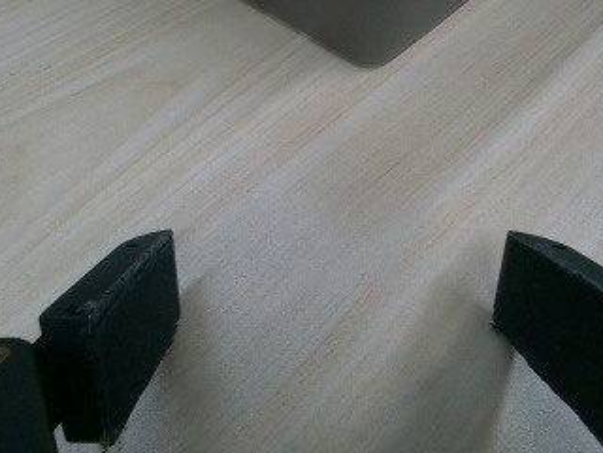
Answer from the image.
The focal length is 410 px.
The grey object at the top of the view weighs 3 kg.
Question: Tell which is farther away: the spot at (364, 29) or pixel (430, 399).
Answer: the spot at (364, 29)

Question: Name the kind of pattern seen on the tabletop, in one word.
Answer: Woodgrain

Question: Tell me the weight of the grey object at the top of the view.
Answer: The grey object weighs 3 kg.

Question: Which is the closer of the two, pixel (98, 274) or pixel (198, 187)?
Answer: pixel (98, 274)

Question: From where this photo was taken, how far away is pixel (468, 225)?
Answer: 4.5 in

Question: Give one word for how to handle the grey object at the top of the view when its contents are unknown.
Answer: Carefully

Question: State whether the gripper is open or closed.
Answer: The gripper is open.

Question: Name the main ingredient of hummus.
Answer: Chickpeas

